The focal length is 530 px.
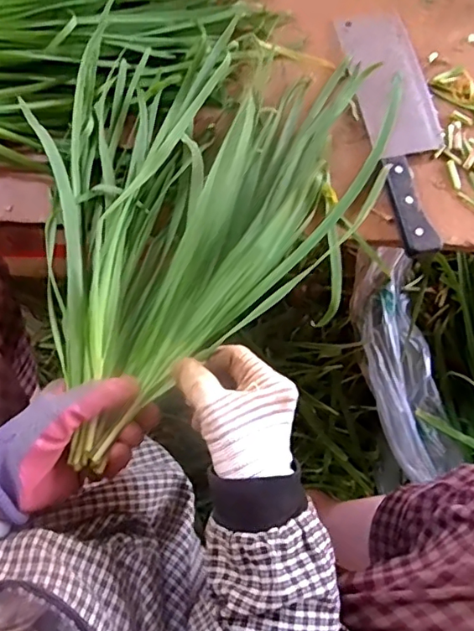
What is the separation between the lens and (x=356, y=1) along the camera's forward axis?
0.565m

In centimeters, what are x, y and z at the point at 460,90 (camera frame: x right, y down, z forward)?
(22.3, -22.4, 53.3)

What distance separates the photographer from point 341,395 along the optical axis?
0.682 meters

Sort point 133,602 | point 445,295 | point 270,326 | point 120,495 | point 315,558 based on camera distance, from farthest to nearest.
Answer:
point 270,326, point 445,295, point 120,495, point 133,602, point 315,558

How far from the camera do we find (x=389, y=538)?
0.478m

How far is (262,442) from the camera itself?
354 mm

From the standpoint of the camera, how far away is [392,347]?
578 millimetres

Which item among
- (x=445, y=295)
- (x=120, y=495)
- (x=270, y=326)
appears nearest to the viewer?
(x=120, y=495)

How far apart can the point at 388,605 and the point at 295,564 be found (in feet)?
0.277

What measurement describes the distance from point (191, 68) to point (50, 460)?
373 millimetres

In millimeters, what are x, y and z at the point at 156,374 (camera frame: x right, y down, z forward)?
(-62, 46, 412)

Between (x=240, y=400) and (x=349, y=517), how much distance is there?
0.847 feet

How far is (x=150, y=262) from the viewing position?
1.506 ft

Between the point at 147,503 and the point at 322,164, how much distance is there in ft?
1.097

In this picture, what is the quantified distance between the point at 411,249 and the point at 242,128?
0.597ft

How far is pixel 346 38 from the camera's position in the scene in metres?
0.544

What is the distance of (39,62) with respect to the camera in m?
0.485

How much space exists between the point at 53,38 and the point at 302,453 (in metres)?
0.528

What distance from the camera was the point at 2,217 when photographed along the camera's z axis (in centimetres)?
48.3

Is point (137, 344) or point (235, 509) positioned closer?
point (235, 509)

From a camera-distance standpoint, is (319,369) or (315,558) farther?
(319,369)

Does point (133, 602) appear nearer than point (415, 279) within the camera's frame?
Yes

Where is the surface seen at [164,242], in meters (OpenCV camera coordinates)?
(-0.064, -0.064, 0.467)
